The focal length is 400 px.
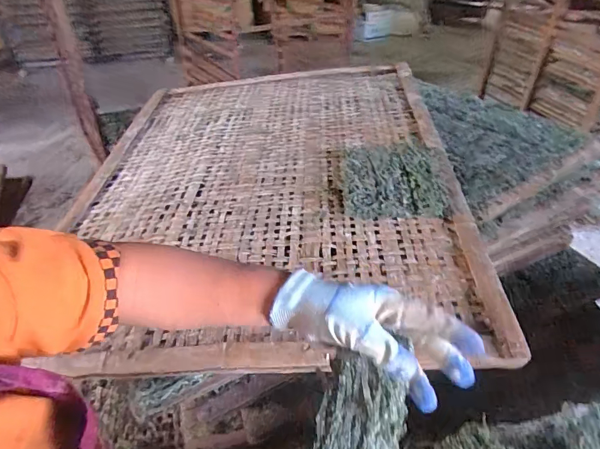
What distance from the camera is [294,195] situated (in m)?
0.77

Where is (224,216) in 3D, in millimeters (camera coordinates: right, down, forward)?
(-140, -15, 752)

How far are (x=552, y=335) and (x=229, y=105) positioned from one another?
1.00 metres

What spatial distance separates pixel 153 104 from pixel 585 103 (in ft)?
7.27

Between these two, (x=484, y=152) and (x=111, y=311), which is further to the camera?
(x=484, y=152)

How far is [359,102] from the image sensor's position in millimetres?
1059

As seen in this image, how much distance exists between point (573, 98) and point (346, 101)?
181.9 cm

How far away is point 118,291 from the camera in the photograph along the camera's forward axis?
1.230ft

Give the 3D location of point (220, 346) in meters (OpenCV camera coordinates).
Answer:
(-0.108, 0.166, 0.550)

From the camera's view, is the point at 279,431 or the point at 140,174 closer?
the point at 279,431

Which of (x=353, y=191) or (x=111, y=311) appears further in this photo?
(x=353, y=191)

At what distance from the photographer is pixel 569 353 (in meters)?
0.90

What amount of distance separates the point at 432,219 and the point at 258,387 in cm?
40.1

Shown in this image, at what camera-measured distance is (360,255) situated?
0.64 m

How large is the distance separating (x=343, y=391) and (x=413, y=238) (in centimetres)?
36.4

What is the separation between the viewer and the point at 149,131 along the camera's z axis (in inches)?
43.71

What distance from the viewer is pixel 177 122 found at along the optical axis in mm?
1134

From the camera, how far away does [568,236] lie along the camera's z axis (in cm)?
101.0

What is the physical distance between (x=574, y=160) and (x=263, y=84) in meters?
0.87

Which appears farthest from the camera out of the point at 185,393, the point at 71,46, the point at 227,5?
the point at 227,5

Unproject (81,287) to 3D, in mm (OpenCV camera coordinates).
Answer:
(-182, 53, 338)

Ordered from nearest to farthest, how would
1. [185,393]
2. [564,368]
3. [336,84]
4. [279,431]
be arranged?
[185,393]
[279,431]
[564,368]
[336,84]

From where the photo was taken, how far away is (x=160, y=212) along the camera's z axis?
0.80 meters
